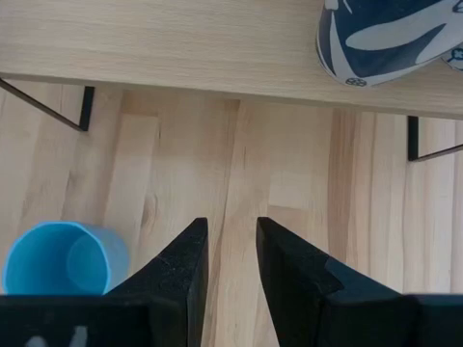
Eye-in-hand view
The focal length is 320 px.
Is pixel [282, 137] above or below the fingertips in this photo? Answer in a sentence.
In the photo, pixel [282, 137] is above the fingertips.
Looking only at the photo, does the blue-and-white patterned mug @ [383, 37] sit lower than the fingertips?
No.
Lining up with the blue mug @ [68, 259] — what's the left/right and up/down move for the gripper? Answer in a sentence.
You point straight at the blue mug @ [68, 259] after moving 165 mm to the left and 155 mm down.
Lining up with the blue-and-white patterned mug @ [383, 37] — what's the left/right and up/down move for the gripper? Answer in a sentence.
You point straight at the blue-and-white patterned mug @ [383, 37] after moving 83 mm to the right and 66 mm up.
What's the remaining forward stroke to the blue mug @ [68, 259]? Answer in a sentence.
The along-axis distance from the fingertips to the blue mug @ [68, 259] works out to 196 mm.
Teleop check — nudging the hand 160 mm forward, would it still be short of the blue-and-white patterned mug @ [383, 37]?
No.
